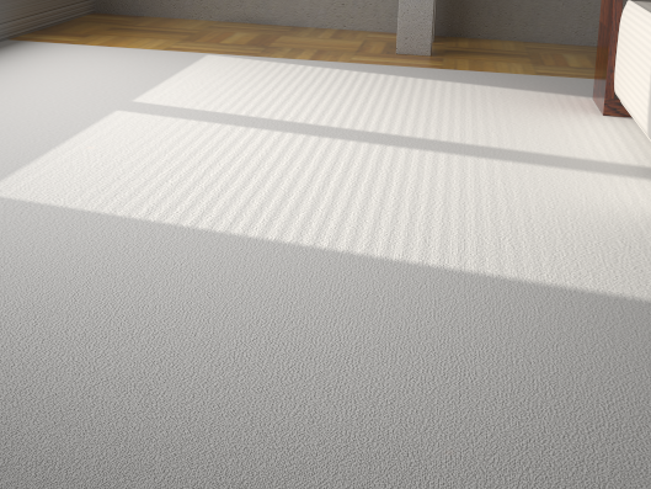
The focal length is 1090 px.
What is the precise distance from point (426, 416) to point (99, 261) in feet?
3.40

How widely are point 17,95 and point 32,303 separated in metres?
2.30

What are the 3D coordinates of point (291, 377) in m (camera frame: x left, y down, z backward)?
(0.06, 0.24, -2.11)

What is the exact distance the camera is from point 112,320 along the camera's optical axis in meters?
2.34

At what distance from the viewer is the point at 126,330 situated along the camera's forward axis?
2296 millimetres

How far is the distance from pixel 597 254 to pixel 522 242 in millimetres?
204

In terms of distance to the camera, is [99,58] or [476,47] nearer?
[99,58]

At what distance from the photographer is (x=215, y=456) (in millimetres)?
1832

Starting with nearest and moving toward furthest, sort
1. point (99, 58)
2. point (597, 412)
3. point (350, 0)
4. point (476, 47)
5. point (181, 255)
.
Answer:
point (597, 412), point (181, 255), point (99, 58), point (476, 47), point (350, 0)

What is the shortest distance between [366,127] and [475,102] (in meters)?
0.80

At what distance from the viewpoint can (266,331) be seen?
7.57 feet

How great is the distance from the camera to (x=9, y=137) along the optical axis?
3.83 meters

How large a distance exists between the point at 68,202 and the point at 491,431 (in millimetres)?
1623

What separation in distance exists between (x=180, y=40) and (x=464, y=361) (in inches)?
174

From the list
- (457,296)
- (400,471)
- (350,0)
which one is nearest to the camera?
(400,471)

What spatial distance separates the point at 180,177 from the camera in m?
3.41

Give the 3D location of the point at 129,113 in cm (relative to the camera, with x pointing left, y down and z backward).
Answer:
(75, -50, -426)

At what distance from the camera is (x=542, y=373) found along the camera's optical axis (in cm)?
215

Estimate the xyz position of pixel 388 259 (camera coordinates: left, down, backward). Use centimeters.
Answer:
(-16, 4, -276)

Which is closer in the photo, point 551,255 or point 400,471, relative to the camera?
point 400,471

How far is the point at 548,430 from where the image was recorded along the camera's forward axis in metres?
1.93

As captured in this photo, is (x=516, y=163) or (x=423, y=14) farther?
(x=423, y=14)

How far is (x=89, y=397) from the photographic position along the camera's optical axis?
2019 millimetres
